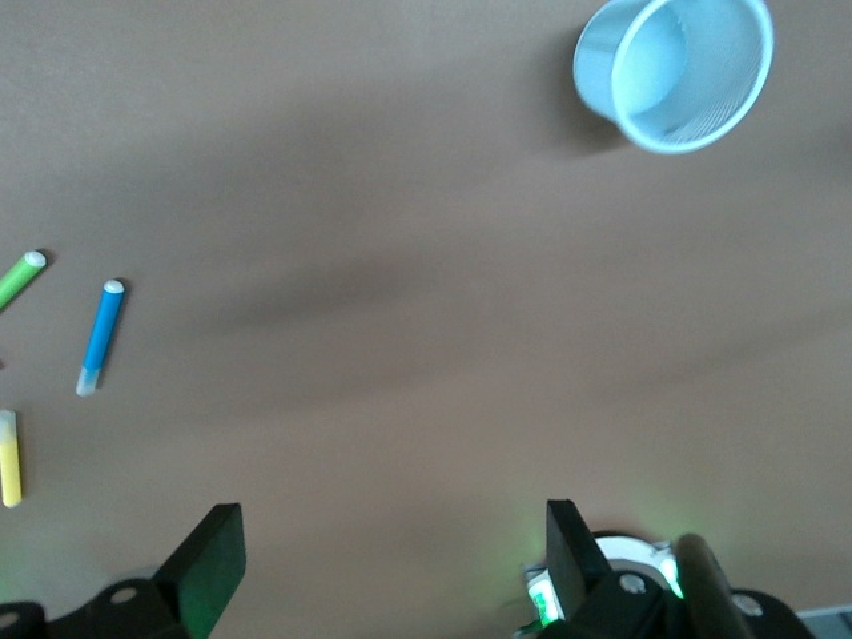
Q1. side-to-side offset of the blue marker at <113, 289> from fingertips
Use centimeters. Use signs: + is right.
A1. -25.7

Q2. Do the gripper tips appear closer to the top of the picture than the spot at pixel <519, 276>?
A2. no

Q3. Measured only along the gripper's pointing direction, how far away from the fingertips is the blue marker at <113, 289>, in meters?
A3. 0.285

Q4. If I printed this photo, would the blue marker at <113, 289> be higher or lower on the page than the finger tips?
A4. higher

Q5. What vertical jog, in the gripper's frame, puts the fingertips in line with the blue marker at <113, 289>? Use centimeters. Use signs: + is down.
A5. -5.5

